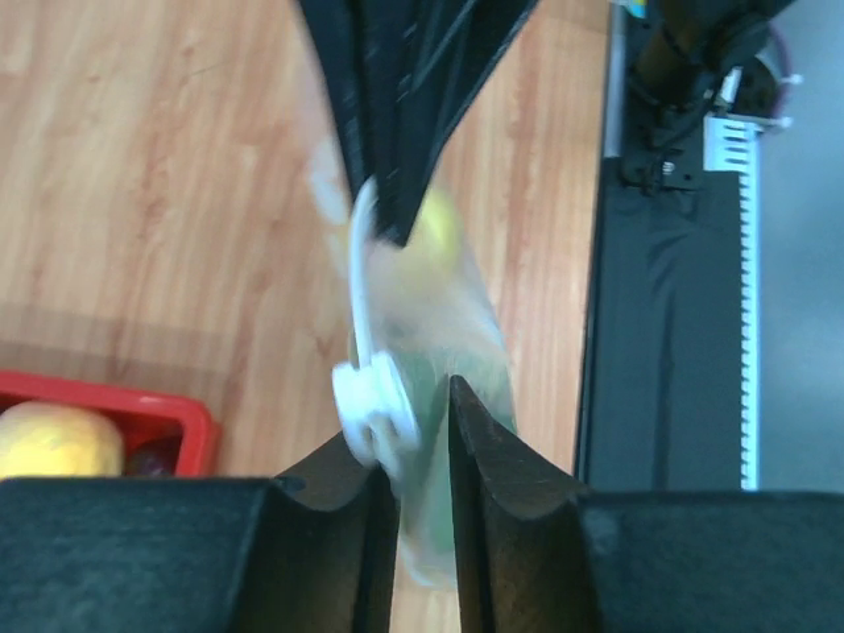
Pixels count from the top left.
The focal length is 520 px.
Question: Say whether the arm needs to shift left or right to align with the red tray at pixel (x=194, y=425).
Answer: Pretty sure it's left.

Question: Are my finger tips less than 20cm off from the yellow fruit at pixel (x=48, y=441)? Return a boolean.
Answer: False

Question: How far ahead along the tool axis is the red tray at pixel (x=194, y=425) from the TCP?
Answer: Approx. 74mm.

